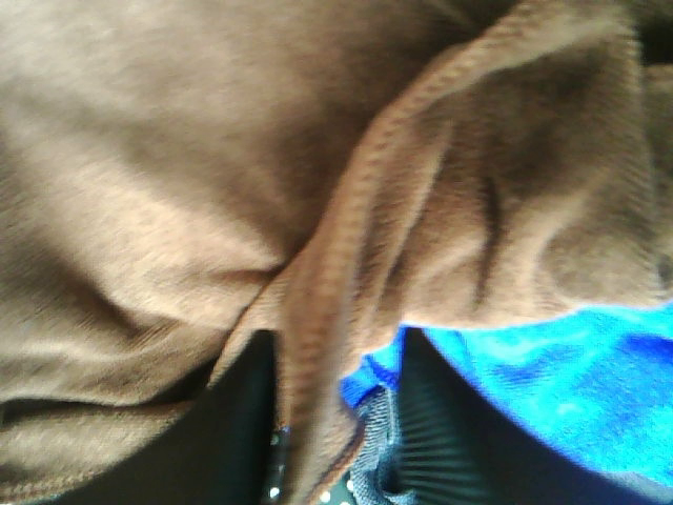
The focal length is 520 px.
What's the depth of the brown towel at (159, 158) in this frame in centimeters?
14.0 cm
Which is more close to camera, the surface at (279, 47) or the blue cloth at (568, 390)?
the surface at (279, 47)
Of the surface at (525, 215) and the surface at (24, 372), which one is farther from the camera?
the surface at (24, 372)
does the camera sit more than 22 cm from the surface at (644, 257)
no
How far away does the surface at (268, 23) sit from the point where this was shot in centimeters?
12.2 cm
